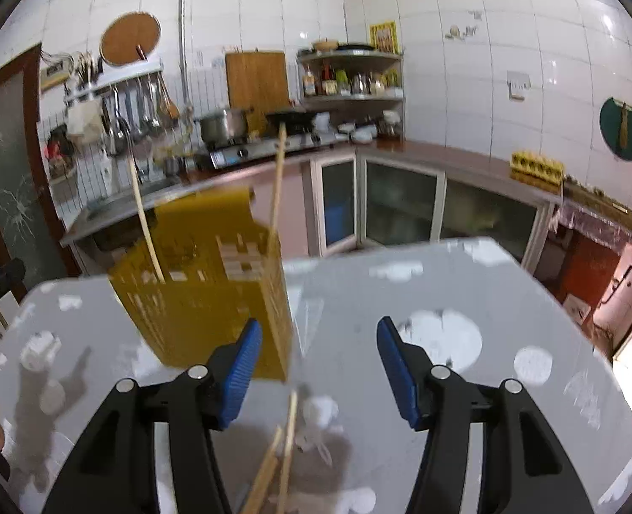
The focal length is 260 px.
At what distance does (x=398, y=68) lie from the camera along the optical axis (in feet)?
4.661

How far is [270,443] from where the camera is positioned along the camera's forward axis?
18.0cm

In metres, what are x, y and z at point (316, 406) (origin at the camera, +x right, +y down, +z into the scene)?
(0.000, 0.136, 0.211)

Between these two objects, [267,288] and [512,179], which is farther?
[512,179]

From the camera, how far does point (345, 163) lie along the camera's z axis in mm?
1384

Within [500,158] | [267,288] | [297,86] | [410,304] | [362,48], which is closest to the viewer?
[267,288]

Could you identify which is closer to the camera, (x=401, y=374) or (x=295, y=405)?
(x=401, y=374)

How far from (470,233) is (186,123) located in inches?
63.80

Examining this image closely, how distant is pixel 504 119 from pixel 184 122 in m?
1.864

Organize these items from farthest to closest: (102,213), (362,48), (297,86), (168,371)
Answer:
1. (297,86)
2. (362,48)
3. (102,213)
4. (168,371)

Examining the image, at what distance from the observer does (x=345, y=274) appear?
36.8 centimetres

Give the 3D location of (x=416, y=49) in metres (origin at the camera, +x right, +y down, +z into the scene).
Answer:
(0.681, -1.411, 1.261)

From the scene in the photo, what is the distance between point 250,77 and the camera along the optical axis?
1334mm

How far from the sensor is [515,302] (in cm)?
28.5

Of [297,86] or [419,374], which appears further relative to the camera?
[297,86]

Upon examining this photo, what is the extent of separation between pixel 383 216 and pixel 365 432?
1408 millimetres

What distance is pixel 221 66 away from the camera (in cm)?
120.2

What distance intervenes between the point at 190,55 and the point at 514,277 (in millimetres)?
1759

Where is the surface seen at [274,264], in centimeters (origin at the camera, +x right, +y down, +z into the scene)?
(-3.4, 0.6, 21.2)

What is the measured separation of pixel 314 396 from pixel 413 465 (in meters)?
0.113

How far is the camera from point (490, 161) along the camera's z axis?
108.1cm

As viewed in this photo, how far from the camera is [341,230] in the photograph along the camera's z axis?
159.0 centimetres

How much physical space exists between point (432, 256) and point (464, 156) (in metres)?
1.129
